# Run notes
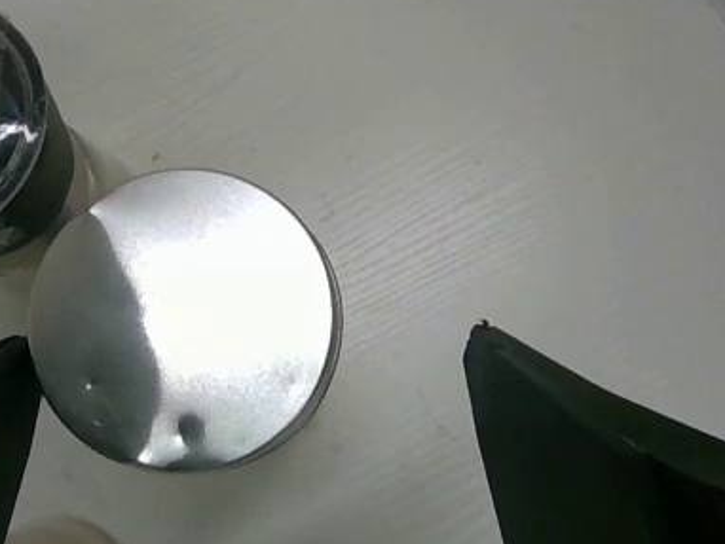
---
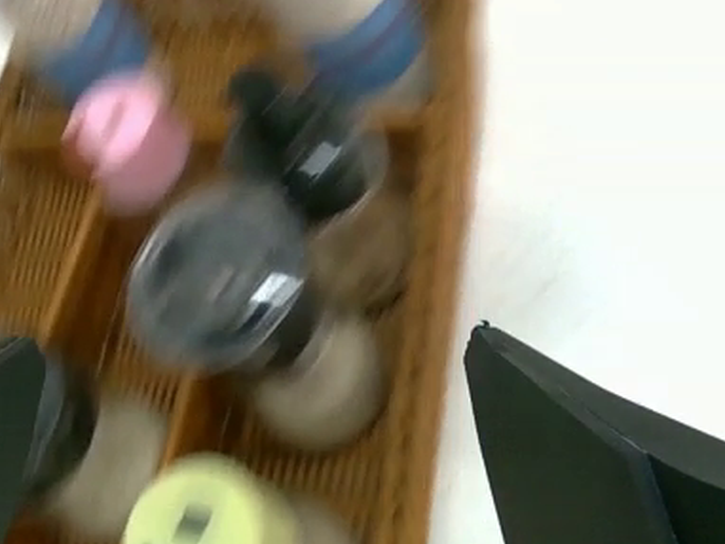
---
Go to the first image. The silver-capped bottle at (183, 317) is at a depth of 122 millimetres.
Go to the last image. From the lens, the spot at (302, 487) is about 340 millimetres away.
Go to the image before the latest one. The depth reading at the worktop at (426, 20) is 315 millimetres.
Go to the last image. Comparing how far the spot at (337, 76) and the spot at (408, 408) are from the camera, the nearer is the spot at (408, 408).
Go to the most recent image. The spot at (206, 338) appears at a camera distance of 239 millimetres.
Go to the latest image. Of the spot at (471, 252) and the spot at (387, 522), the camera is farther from the spot at (471, 252).
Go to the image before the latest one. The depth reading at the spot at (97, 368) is 121 millimetres.
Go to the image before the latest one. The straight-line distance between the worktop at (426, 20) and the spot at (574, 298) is 129 millimetres.
